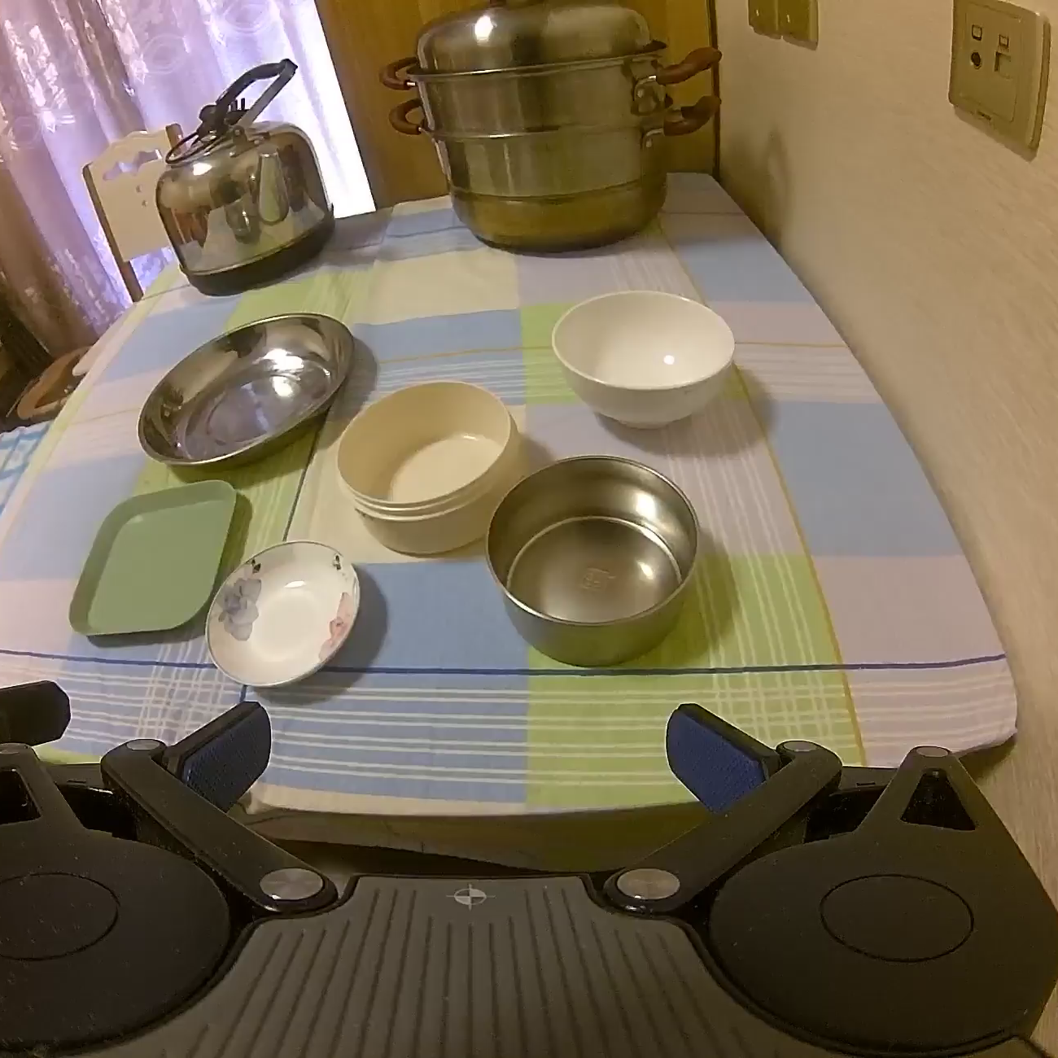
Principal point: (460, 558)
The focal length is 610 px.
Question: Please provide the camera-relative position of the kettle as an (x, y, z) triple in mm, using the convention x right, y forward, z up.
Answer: (-264, 606, 419)

